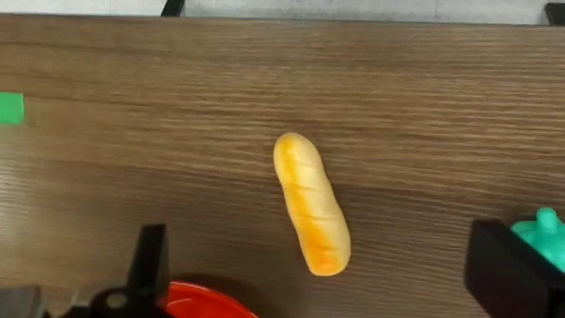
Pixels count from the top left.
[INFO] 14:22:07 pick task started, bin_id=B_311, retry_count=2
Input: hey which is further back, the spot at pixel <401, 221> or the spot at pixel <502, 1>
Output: The spot at pixel <502, 1>.
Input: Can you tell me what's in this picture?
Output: A toy-like bread loaf lies on a brown wood-grain table between two dark gripper jaws, with part of a red object, a teal object and a piece of green tape at the edges.
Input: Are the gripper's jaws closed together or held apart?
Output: The jaws are held apart.
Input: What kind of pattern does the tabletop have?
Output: Dark brown wood grain
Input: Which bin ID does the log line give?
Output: B_311
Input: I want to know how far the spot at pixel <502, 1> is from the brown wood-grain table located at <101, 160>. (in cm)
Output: Approximately 76.3 cm.
